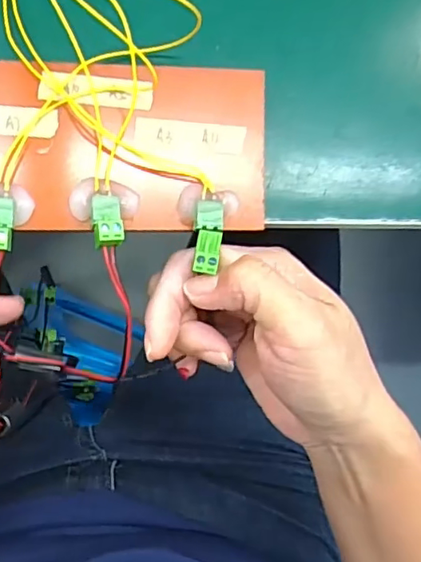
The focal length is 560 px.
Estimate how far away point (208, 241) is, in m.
0.243
